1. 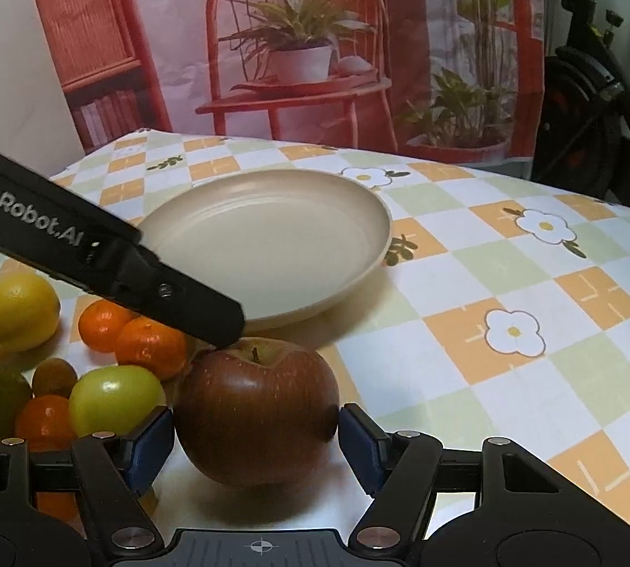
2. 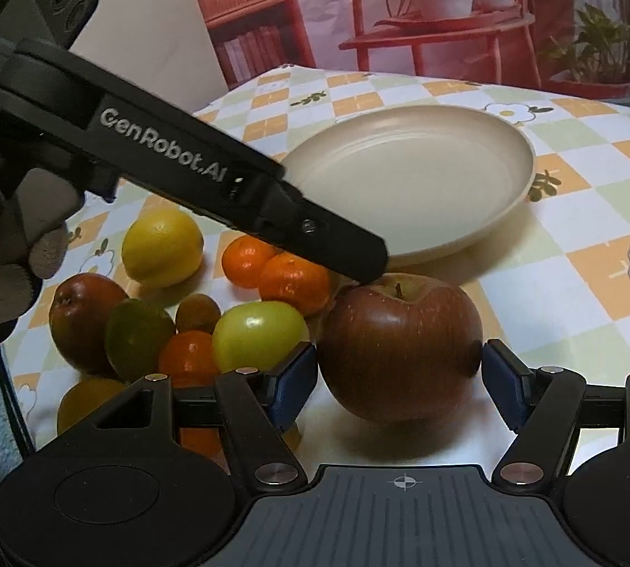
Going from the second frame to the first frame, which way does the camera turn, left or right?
right

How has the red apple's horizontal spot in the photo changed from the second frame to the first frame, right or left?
left

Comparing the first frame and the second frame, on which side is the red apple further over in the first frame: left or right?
left

